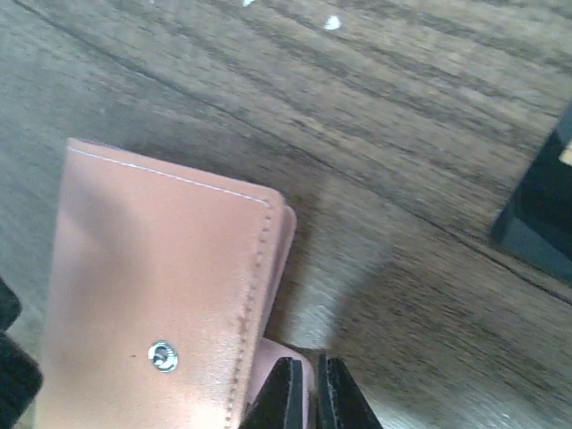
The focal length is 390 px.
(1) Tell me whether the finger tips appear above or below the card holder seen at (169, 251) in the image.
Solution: below
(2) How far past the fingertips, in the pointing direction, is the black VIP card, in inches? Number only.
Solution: 0.5
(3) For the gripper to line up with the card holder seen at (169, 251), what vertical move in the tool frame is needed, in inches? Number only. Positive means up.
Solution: 1.0
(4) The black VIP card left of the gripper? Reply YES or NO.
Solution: NO
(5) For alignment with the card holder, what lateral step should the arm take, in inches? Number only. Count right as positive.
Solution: -1.4
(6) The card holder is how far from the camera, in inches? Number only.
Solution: 4.0
